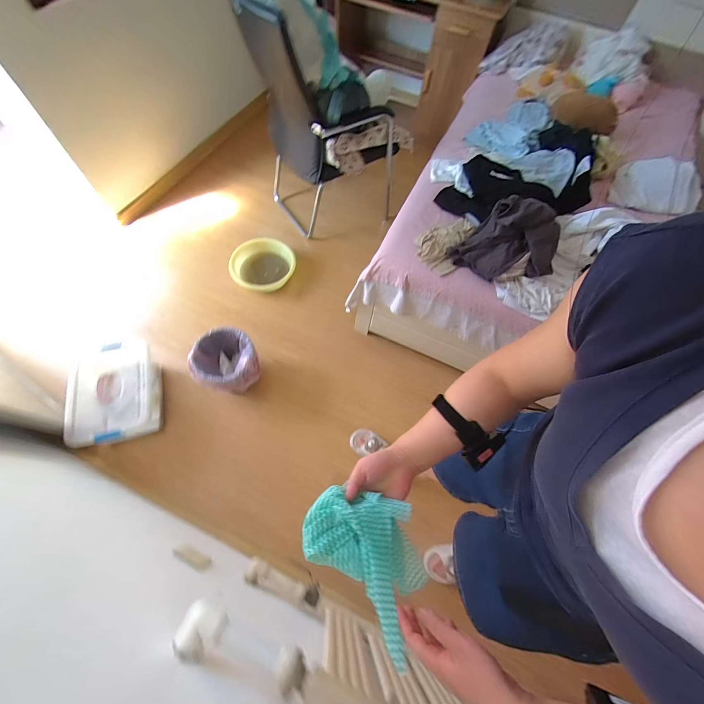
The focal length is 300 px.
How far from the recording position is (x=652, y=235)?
0.200 metres

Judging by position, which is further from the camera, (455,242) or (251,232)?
(251,232)

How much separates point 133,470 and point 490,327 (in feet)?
4.920

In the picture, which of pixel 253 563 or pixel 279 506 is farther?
pixel 279 506

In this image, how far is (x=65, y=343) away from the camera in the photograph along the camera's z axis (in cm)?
147.5

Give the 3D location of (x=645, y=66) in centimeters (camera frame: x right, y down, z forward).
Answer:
(170.3, -165.5, 176.4)

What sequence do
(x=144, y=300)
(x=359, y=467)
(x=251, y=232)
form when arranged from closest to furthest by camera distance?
(x=359, y=467) → (x=144, y=300) → (x=251, y=232)

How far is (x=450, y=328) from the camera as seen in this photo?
1213 mm

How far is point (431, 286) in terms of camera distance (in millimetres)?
1116

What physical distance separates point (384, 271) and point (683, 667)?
1081 mm

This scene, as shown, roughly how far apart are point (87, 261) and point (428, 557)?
2.233 metres

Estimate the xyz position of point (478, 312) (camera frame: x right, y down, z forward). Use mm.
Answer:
(459, -145, 1103)

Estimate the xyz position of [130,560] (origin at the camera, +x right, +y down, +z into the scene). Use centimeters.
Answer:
(-60.9, 57.4, 83.7)

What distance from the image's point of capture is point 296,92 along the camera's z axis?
3.603 feet

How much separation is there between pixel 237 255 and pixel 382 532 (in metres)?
1.460

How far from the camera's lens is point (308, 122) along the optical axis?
3.937ft

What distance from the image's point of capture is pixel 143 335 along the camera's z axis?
1389mm

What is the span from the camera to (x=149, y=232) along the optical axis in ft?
5.816

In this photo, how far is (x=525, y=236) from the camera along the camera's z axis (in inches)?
40.89

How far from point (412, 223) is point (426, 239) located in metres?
0.118

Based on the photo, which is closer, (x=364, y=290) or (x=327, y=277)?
(x=364, y=290)

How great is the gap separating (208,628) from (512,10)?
3.101 meters

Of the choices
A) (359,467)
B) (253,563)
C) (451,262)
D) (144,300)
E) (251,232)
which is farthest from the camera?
(251,232)
